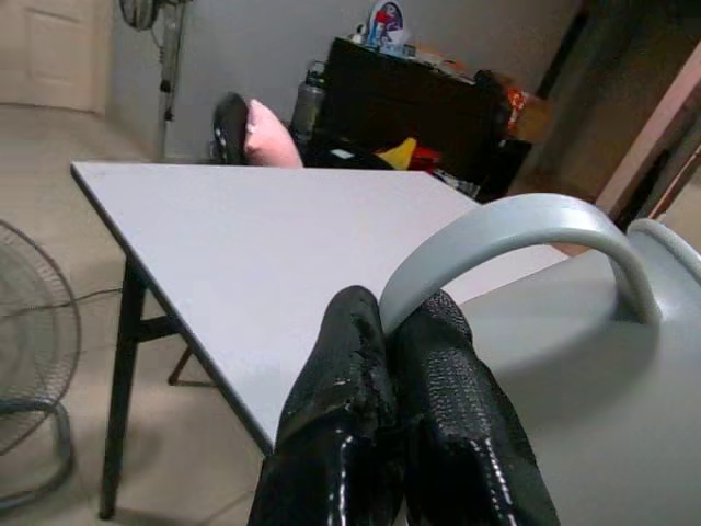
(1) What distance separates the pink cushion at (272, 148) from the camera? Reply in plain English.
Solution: From the viewpoint of this photo, the pink cushion at (272, 148) is 38.0in away.
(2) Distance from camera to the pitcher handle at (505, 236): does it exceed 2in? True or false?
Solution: True
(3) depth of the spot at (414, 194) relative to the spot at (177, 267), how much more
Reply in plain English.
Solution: Relative to the spot at (177, 267), the spot at (414, 194) is further back by 17.1in.
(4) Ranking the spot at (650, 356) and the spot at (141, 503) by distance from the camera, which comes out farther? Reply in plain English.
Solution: In terms of distance to the camera, between the spot at (650, 356) and the spot at (141, 503) the larger belongs to the spot at (141, 503).
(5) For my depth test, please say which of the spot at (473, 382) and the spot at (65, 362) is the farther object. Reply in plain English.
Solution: Depth comparison of the spot at (473, 382) and the spot at (65, 362): the farther is the spot at (65, 362).
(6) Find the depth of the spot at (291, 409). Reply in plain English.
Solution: The camera sees the spot at (291, 409) at a depth of 2.5in.
